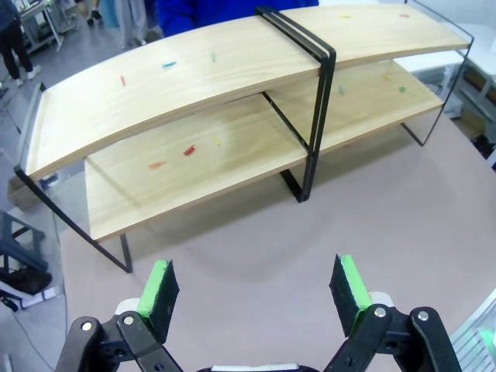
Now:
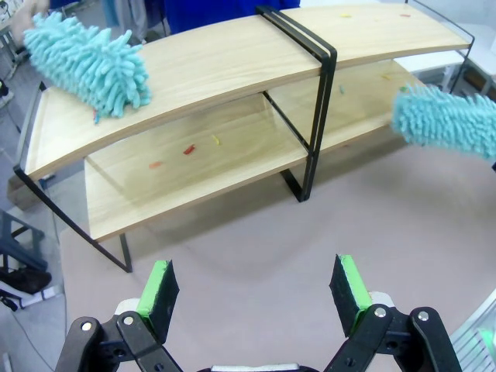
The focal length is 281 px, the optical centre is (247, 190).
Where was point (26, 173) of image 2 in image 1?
[27, 173]
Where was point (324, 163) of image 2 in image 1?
[324, 164]
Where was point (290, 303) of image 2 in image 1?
[290, 303]
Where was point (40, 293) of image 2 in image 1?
[41, 293]
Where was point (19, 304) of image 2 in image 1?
[20, 304]
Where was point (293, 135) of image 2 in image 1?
[293, 135]
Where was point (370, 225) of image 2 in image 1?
[370, 225]
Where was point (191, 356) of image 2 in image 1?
[191, 356]
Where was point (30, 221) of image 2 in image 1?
[31, 221]
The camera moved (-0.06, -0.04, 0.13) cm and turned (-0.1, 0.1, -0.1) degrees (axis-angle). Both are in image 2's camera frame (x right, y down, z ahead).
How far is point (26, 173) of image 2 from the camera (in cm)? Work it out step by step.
Same point in image 1: (27, 173)
Lens distortion: too large to triangulate
Depth: about 26.7 cm
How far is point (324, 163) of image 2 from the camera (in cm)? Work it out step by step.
Same point in image 1: (324, 164)
Lens distortion: small
Corrected for the turn = (324, 164) rotated by (0.1, -0.1, 0.1) degrees = (324, 164)
Shift in y = 164 - 163 = 1 px, too small to triangulate
Depth: about 66.5 cm
